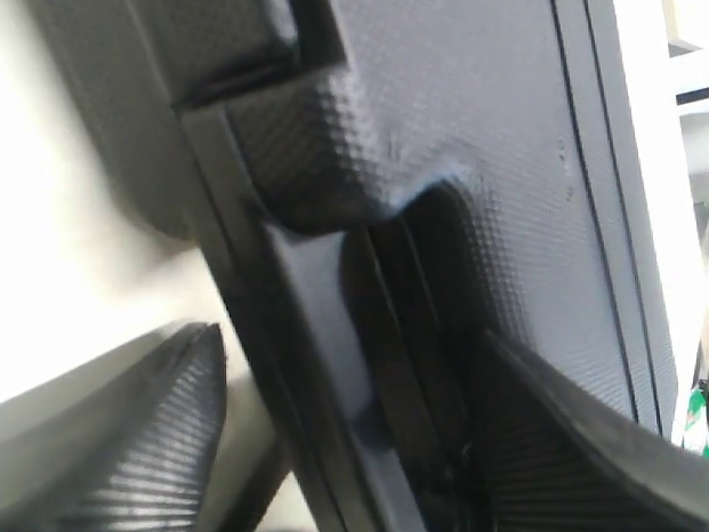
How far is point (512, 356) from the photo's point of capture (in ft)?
0.329

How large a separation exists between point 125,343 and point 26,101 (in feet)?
0.151

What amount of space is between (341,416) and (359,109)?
52mm

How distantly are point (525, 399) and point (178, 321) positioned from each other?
0.229 ft

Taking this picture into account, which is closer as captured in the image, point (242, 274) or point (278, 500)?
point (242, 274)

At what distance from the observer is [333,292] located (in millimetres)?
97

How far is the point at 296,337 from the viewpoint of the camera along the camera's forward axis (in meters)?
0.094

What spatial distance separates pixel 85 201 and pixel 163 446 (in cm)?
4.7

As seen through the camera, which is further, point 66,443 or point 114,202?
point 114,202

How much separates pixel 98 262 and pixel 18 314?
16 mm

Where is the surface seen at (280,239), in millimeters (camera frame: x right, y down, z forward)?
(-12, -4, 89)

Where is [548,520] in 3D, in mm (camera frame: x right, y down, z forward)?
(27, 35, 80)

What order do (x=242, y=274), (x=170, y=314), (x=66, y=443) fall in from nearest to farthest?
(x=66, y=443)
(x=242, y=274)
(x=170, y=314)

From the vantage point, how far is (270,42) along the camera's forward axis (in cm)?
7.8

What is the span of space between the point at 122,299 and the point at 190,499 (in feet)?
0.126

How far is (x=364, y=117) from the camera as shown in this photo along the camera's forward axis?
0.081m

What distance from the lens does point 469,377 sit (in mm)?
114

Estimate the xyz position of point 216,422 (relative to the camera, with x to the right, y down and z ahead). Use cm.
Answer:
(-2.8, 3.2, 11.6)

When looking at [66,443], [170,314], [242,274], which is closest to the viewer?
[66,443]

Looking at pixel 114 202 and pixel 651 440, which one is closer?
pixel 651 440

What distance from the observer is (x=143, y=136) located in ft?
0.311

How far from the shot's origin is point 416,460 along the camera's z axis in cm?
11.4

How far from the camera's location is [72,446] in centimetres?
7.0
